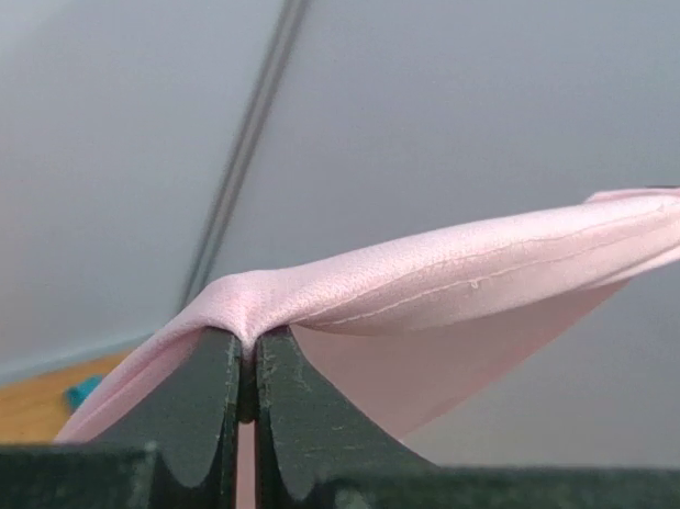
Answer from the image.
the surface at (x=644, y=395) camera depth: 83 cm
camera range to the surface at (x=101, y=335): 111 cm
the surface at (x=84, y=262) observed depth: 99 cm
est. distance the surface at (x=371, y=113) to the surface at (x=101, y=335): 55 cm
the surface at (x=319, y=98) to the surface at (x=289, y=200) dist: 16 cm
